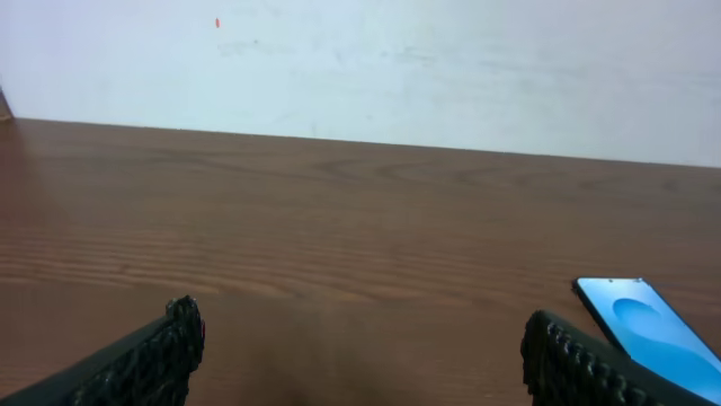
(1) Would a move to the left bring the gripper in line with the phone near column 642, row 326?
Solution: No
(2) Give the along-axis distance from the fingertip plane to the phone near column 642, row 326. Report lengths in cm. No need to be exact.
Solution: Something like 16 cm.
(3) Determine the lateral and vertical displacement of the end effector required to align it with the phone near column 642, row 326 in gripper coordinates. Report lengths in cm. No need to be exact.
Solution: You'd move 24 cm right and 16 cm down.
